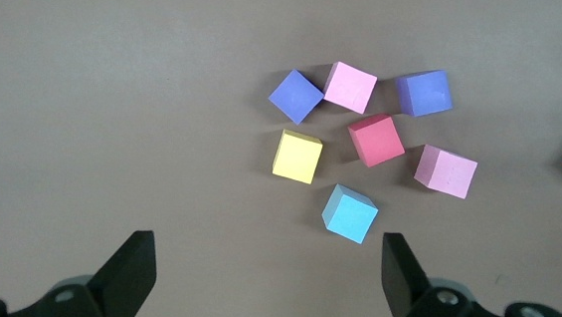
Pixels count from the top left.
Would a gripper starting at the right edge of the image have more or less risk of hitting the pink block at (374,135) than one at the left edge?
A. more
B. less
A. more
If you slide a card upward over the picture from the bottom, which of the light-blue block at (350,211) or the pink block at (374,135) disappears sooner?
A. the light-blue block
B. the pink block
A. the light-blue block
